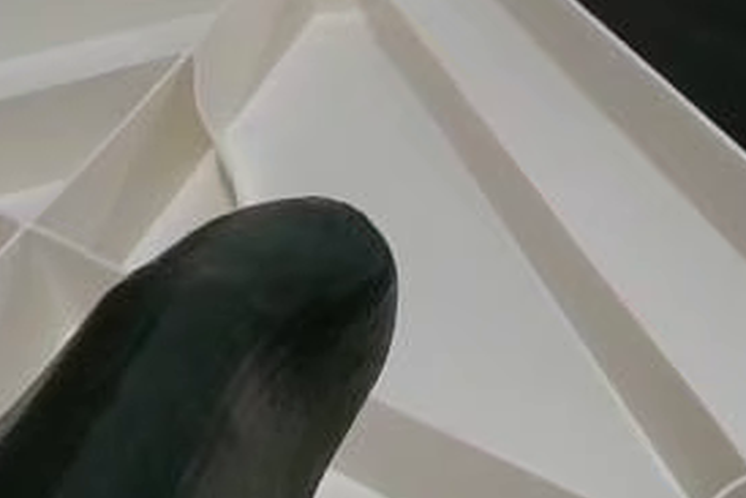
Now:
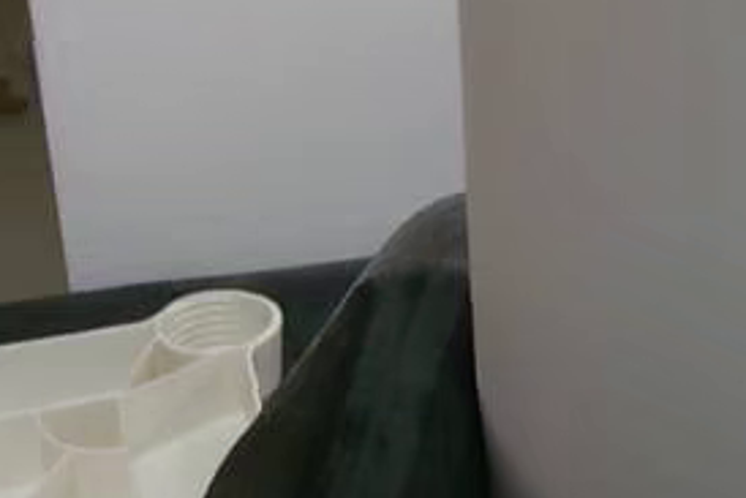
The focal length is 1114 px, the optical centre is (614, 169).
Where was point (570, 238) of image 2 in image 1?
out of view
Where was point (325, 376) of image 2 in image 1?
on the gripper
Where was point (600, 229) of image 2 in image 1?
out of view
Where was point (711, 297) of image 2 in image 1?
out of view
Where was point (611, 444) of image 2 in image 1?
out of view
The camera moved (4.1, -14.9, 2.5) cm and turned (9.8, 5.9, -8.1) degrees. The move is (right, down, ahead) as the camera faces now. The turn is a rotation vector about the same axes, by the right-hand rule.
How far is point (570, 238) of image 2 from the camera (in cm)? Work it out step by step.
In image 1: out of view, so can't triangulate
Depth by eye ≈ 5.7 cm
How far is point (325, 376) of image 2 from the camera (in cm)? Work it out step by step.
In image 1: it moves with the camera, so can't triangulate
Depth by eye ≈ 6.4 cm
